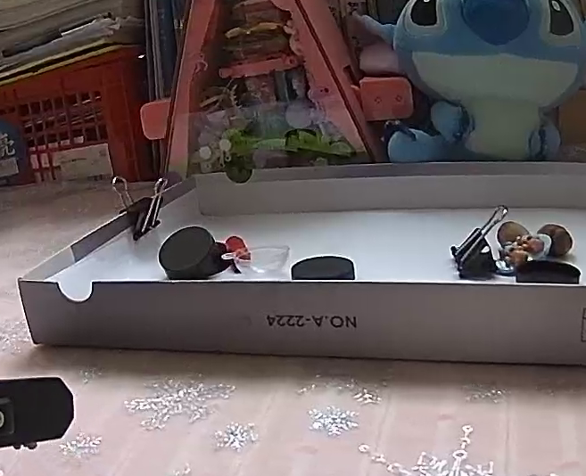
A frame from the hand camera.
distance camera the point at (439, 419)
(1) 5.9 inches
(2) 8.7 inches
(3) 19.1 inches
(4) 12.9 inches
2
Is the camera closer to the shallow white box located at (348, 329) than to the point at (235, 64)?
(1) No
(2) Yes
2
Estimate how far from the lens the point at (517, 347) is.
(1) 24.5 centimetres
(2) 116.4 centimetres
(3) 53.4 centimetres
1
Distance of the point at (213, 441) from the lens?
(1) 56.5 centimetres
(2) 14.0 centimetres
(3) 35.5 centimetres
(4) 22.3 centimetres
4
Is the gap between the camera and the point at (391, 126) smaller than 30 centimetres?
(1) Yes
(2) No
2
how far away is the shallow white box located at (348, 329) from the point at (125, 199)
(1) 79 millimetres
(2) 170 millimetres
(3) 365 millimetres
3
